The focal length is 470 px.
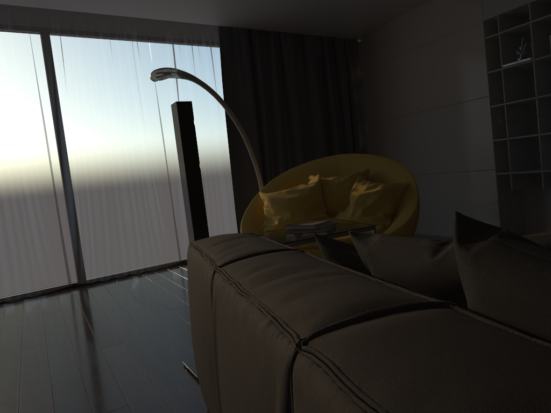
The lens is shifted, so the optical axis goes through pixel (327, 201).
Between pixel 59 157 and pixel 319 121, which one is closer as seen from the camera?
pixel 59 157

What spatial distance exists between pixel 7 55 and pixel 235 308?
14.6 ft

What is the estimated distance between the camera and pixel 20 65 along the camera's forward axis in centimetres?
433

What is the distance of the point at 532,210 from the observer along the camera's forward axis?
15.4 ft

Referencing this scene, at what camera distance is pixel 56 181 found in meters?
4.49

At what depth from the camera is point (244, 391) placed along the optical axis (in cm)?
90

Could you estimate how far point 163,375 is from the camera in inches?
88.4

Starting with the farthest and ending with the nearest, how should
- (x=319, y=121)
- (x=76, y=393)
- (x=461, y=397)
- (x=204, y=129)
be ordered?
(x=319, y=121)
(x=204, y=129)
(x=76, y=393)
(x=461, y=397)

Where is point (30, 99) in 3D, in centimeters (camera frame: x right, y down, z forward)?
(-275, -95, 439)

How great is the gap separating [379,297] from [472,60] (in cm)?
432

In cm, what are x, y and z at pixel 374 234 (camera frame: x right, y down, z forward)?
(10, 7, 103)

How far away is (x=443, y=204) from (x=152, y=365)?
3.60 m

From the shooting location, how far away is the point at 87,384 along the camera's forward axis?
2235mm

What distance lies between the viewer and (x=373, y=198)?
12.2ft

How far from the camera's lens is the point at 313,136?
5.93 metres

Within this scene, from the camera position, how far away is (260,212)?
4156 mm

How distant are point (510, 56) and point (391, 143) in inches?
72.3

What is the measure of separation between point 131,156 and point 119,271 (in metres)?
1.19

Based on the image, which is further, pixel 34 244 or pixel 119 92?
pixel 119 92

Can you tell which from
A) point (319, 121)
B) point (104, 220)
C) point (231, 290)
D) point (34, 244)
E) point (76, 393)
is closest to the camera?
point (231, 290)

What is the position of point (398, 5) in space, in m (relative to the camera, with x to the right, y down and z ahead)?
(0.75, -2.06, 4.96)

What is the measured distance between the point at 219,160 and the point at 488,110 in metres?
2.99

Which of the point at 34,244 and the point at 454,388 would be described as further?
the point at 34,244
